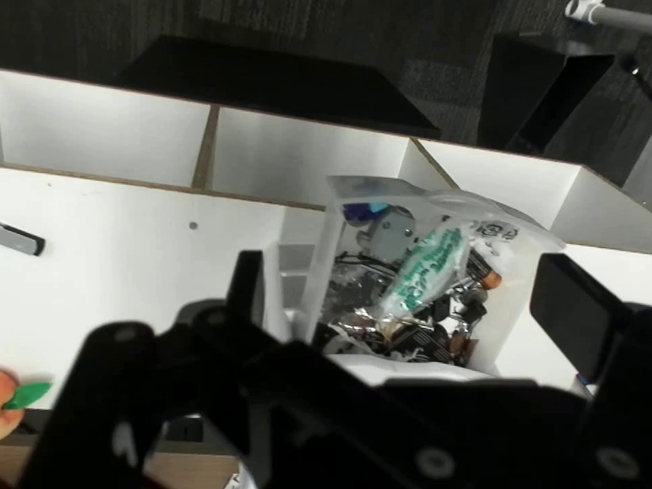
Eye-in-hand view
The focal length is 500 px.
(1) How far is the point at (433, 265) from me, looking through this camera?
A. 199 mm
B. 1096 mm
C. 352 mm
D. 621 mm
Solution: C. 352 mm
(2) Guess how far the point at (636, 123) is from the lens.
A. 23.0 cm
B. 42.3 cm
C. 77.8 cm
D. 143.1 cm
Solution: D. 143.1 cm
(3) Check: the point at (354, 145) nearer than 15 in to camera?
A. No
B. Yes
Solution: A. No
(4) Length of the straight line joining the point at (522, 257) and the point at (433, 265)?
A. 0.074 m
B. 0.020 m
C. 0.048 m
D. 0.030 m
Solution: A. 0.074 m
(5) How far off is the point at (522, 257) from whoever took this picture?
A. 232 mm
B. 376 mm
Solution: B. 376 mm
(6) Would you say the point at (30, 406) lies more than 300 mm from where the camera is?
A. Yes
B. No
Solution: A. Yes
